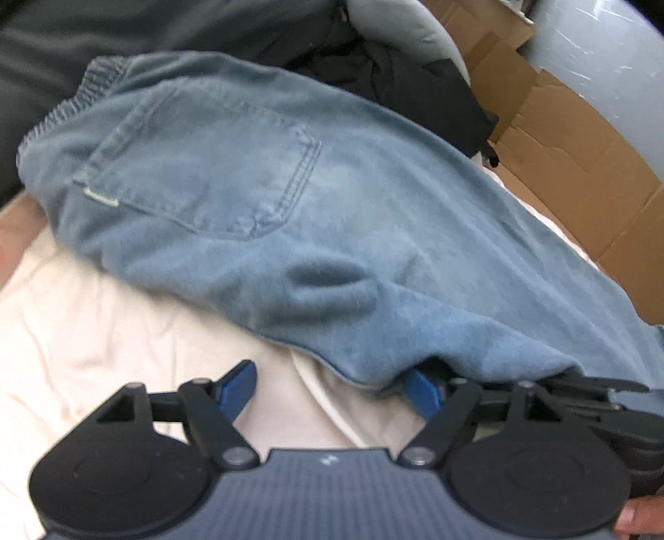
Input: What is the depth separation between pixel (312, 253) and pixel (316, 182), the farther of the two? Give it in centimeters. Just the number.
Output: 5.6
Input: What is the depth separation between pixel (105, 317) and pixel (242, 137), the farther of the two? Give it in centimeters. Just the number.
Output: 7.0
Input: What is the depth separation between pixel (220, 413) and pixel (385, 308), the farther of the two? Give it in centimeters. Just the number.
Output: 7.2
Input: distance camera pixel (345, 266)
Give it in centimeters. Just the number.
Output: 16.0
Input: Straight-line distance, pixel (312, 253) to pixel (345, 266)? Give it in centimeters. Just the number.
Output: 2.0
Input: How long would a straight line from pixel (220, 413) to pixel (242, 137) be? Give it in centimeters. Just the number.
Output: 20.8
